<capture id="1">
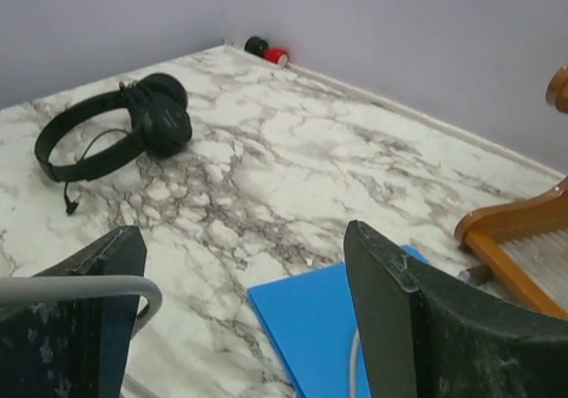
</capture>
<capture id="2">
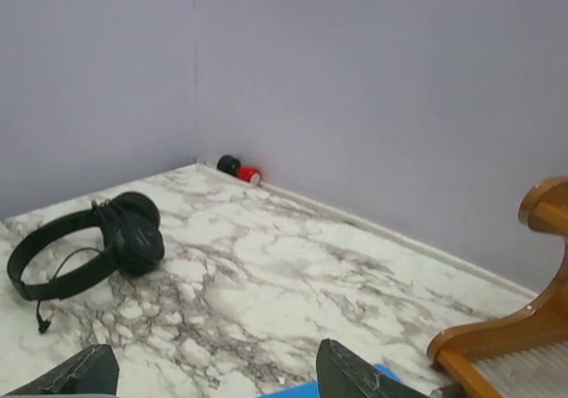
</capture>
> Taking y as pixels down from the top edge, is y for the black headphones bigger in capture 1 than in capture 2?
no
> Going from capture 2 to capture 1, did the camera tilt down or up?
down
